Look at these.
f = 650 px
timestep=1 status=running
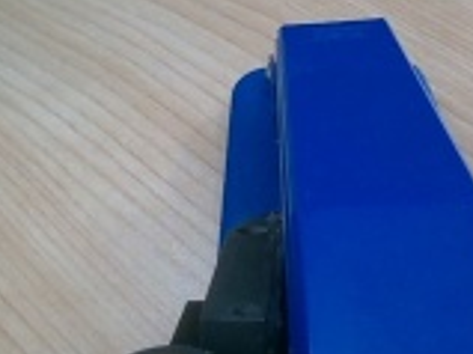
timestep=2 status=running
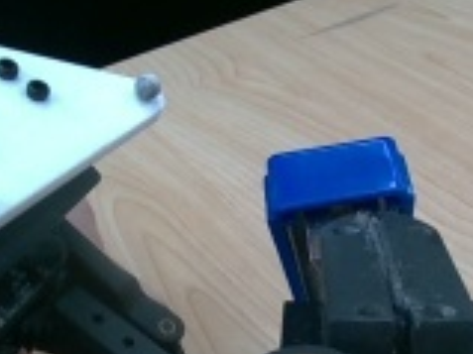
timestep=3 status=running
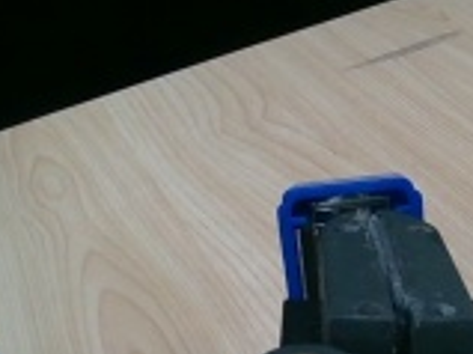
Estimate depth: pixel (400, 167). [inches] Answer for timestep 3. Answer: Roughly 12.4 inches
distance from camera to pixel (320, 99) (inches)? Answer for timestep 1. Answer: Roughly 4.4 inches
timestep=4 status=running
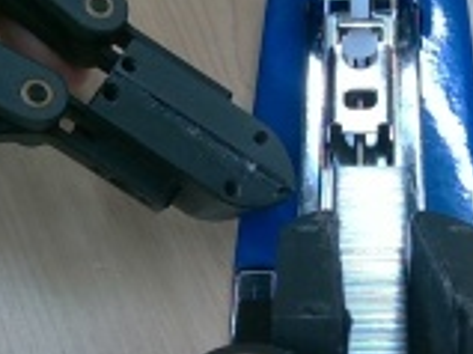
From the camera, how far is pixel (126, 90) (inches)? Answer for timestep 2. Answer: Roughly 5.8 inches
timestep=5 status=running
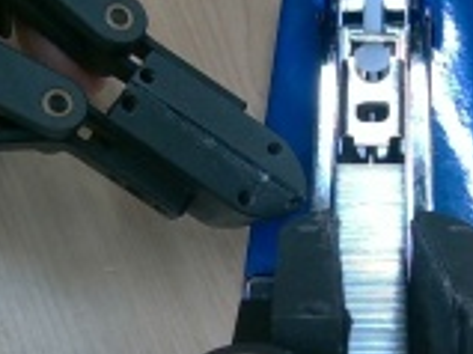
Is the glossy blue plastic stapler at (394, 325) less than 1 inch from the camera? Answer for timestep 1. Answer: No
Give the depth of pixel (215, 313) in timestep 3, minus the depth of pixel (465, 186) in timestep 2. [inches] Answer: -1.8 inches
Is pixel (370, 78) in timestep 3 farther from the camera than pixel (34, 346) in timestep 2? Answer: Yes
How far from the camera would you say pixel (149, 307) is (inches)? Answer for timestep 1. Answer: Roughly 5.3 inches
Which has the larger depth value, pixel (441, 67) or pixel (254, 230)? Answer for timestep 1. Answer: Pixel (441, 67)
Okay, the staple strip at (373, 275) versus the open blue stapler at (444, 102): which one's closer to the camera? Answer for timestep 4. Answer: The staple strip
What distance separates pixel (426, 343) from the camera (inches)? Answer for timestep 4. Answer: Roughly 3.3 inches
